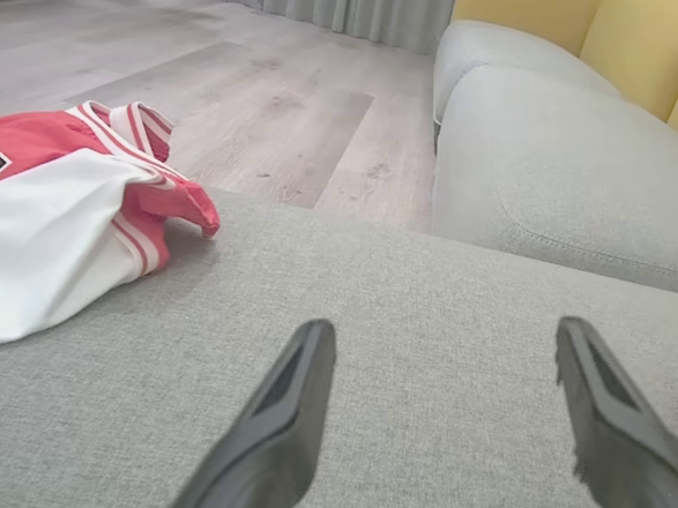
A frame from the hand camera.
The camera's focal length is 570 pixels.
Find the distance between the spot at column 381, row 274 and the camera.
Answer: ~372 mm
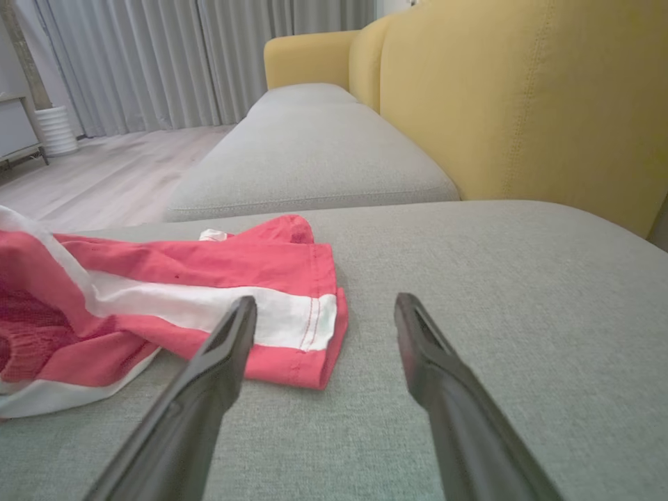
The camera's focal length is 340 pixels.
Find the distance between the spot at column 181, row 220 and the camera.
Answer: ~591 mm
